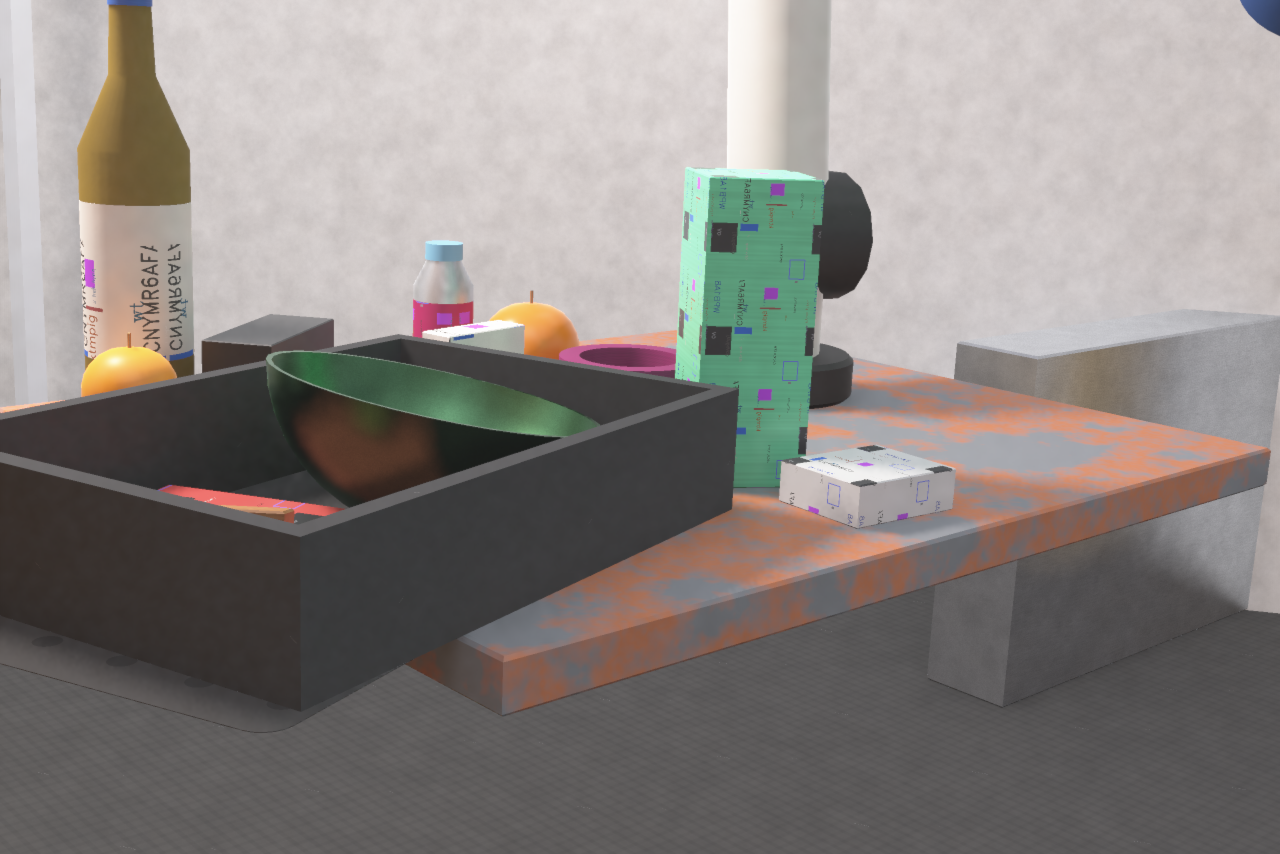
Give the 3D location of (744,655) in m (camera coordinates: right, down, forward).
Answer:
(0.188, 0.412, 2.897)

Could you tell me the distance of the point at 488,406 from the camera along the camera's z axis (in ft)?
3.225

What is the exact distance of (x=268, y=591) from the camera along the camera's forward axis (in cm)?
65.6

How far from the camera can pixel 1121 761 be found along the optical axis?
8.279 feet

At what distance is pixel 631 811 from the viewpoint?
228.6 cm

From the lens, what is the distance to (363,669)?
69.0 centimetres

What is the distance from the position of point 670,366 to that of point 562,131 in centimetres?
224.0

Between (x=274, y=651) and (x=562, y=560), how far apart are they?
193mm

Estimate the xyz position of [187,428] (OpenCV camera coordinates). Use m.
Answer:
(-0.259, 0.001, 0.919)

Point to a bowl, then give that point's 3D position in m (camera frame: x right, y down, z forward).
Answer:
(395, 440), at (-0.123, 0.007, 0.809)

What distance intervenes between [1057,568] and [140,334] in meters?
1.952

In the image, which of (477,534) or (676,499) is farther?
(676,499)

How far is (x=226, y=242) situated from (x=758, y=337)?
271.9cm

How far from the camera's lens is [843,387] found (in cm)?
128.3

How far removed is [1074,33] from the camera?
308.7 cm

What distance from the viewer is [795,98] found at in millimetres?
1238

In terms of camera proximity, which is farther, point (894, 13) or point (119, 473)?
point (894, 13)

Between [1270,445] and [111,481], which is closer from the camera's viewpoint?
[111,481]

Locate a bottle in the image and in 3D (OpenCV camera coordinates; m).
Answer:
(135, 205), at (-0.347, -0.152, 1.107)
